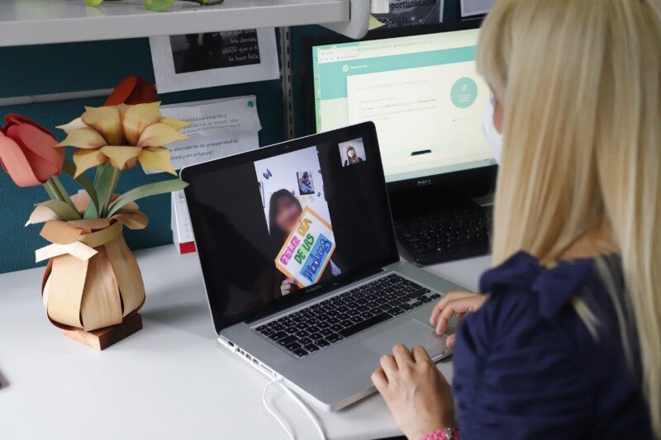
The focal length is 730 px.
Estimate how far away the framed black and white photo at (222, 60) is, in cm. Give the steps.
Endpoints: (152, 65), (277, 51)
Physical size ≈ 21.7 cm
Apparent size = √((277 - 152)² + (65 - 51)²) = 126 px
Depth = focal length · physical size / apparent size = 730 · 21.7 / 126 = 125.7 cm
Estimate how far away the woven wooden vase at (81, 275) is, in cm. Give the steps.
Endpoints: (87, 220), (87, 331)
Physical size ≈ 15.5 cm
Apparent size = 331 - 220 = 111 px
Depth = focal length · physical size / apparent size = 730 · 15.5 / 111 = 101.9 cm
